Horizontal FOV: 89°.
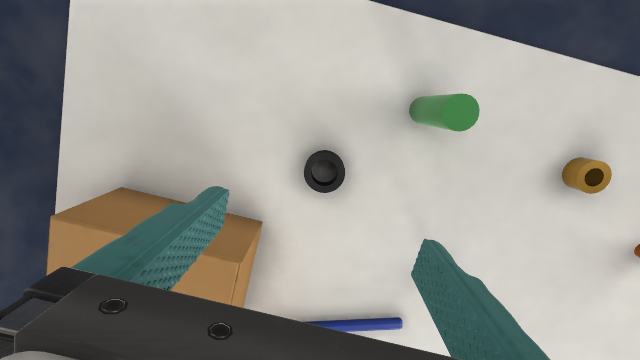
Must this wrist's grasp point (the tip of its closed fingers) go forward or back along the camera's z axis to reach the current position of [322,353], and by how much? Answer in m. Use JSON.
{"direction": "back", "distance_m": 0.119}

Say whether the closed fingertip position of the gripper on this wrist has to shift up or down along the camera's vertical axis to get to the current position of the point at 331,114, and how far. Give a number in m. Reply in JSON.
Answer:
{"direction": "up", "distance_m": 0.094}

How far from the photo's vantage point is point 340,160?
31.0cm

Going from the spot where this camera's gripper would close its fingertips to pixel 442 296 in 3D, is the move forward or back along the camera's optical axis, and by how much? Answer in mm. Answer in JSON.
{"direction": "back", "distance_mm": 39}

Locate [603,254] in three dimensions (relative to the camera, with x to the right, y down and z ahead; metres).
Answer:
(0.302, 0.079, 0.346)

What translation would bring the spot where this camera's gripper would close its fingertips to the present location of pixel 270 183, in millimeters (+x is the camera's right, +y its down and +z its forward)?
(-52, -27, 149)

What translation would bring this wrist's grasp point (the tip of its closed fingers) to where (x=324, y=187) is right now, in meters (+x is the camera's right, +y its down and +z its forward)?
(0.003, -0.023, 0.133)

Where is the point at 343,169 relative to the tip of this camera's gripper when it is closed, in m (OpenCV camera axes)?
(0.021, -0.040, 0.128)

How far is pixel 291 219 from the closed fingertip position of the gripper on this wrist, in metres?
0.161

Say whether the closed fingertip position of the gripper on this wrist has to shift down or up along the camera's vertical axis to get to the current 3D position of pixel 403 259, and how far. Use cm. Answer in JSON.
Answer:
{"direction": "down", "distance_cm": 5.5}

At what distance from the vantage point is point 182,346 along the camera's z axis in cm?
5.7

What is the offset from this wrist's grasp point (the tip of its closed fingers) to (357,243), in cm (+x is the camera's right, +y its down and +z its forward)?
(3.8, 3.8, 16.3)

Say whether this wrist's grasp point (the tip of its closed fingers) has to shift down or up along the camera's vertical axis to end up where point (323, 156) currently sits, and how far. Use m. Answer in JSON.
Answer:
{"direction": "up", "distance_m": 0.052}

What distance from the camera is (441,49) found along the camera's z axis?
11.84 inches

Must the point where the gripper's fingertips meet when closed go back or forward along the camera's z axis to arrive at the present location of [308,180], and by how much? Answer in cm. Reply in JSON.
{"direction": "forward", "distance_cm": 13.1}

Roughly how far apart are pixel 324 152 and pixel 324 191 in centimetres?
3.8

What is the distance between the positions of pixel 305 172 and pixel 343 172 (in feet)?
0.120

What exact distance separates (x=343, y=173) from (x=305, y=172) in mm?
37

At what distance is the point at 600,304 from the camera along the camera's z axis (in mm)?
359

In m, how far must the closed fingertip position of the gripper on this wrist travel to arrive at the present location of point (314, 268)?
0.183
